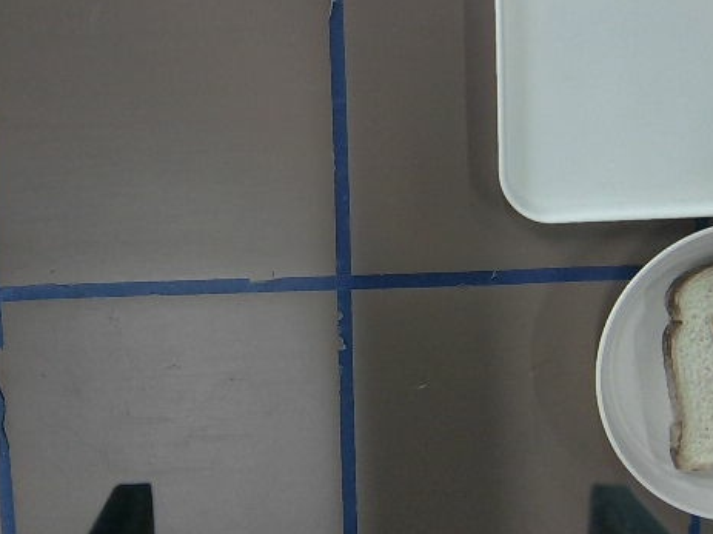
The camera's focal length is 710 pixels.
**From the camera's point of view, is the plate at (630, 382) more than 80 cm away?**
Nope

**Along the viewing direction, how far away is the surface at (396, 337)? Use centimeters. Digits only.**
49.2

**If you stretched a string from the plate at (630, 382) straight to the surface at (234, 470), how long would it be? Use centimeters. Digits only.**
27.7

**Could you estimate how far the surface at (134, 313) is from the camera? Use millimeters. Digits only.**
482

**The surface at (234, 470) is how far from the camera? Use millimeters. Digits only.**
499

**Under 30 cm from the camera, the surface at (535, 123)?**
Nope

